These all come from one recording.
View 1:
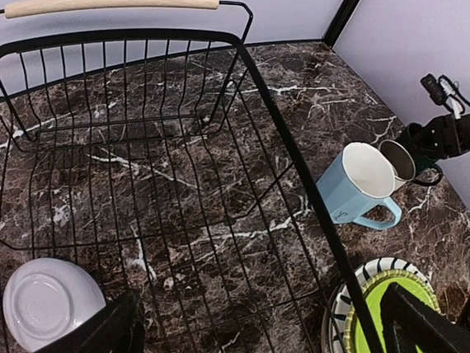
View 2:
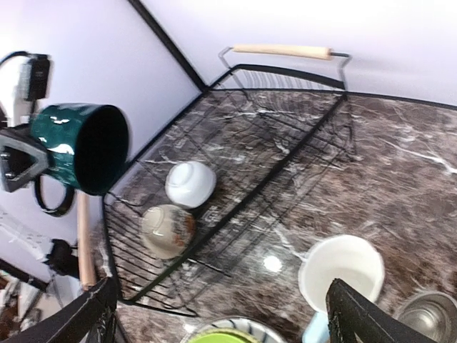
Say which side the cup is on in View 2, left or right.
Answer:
right
